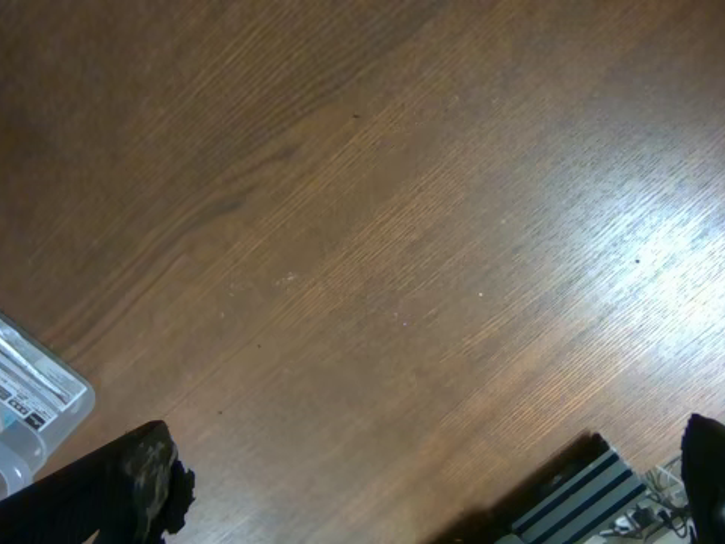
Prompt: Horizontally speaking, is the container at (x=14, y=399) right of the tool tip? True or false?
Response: False.

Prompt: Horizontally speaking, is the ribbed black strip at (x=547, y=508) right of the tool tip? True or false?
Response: True.

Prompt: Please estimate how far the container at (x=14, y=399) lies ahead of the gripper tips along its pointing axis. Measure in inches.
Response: Roughly 6.3 inches.

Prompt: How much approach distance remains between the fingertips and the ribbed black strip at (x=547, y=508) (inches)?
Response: Roughly 8.2 inches.

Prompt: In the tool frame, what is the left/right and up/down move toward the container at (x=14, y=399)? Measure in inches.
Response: Left by 9.4 inches, down by 4.8 inches.

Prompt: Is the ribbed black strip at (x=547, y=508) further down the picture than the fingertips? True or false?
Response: True.

